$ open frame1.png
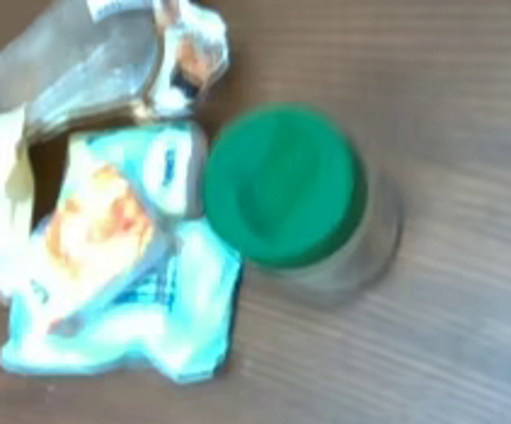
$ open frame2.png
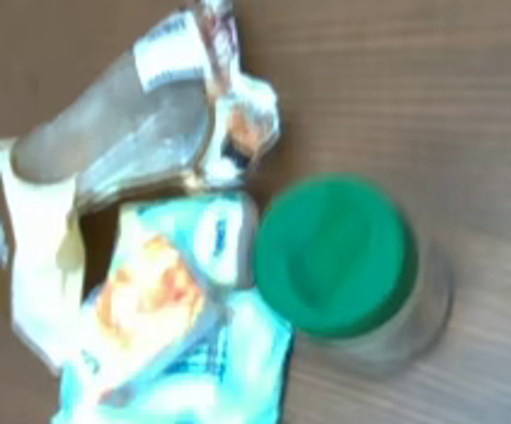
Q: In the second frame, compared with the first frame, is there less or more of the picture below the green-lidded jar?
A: Less
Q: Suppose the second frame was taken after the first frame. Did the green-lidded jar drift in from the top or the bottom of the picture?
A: The top
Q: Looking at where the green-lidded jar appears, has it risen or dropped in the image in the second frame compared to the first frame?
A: Dropped
